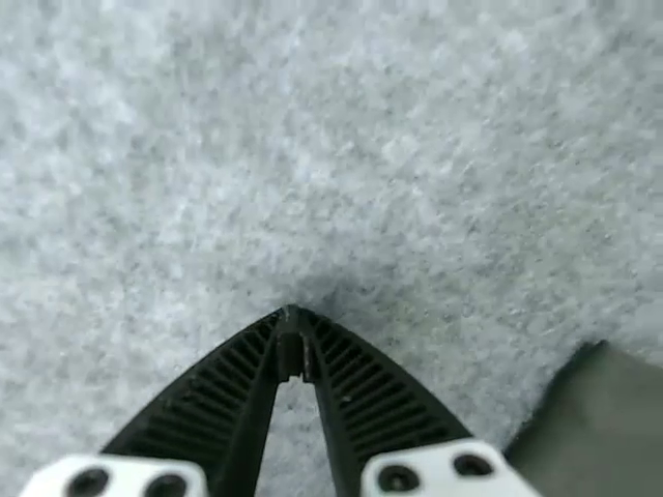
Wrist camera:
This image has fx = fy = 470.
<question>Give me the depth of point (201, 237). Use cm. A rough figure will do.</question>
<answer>11 centimeters.</answer>
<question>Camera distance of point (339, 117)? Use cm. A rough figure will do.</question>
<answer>10 centimeters.</answer>
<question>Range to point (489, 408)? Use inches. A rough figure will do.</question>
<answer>5 inches.</answer>
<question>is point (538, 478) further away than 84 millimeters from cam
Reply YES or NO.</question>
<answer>YES.</answer>
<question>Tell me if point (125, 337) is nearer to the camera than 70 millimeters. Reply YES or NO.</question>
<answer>NO.</answer>
